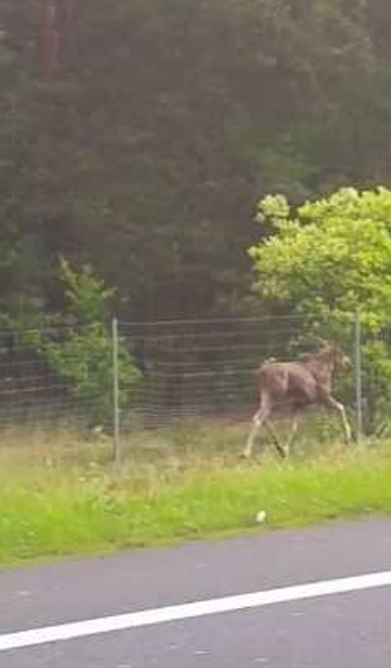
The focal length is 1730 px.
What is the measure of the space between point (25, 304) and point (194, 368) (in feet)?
45.9

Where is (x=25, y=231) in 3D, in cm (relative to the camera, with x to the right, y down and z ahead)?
(-332, -201, 3386)

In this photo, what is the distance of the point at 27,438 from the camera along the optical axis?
59.2 feet

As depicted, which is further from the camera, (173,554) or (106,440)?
(106,440)

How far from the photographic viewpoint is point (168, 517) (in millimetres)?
11320

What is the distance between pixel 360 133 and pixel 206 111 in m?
2.94

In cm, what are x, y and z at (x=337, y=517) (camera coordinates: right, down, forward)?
(96, 124, 1169)

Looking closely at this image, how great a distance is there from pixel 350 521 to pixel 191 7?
848 inches

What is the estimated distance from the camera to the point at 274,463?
48.6ft

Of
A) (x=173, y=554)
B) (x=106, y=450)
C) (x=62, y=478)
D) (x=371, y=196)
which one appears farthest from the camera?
(x=371, y=196)

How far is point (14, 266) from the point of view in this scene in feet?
111

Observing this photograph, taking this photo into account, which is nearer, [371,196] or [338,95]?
[371,196]

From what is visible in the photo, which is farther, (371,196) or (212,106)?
(212,106)

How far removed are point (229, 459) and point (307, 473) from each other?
3.32 meters

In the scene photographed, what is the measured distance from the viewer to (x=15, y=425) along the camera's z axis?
60.6ft

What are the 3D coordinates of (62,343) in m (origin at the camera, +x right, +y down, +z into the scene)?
(-1.85, 0.14, 24.00)

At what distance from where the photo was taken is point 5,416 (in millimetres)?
18617

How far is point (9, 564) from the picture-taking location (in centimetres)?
1008

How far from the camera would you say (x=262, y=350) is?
65.7ft

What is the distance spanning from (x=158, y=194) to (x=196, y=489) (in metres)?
21.4

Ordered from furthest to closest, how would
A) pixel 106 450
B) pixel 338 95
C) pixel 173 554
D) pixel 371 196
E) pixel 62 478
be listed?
pixel 338 95 > pixel 371 196 > pixel 106 450 > pixel 62 478 > pixel 173 554

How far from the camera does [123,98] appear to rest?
33.3 metres

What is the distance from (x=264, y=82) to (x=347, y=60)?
62.6 inches
